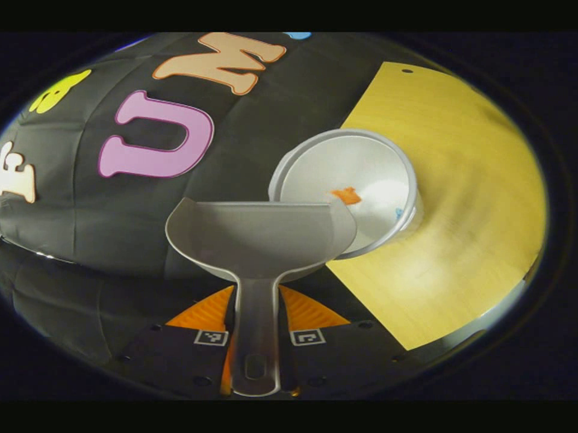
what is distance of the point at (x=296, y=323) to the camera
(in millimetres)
85mm
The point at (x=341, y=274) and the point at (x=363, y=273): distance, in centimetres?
6cm
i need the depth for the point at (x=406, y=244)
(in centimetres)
35cm
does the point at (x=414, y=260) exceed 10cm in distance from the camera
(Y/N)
Y
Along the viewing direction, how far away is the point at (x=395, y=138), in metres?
0.41m
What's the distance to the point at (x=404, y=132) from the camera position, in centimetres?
39cm
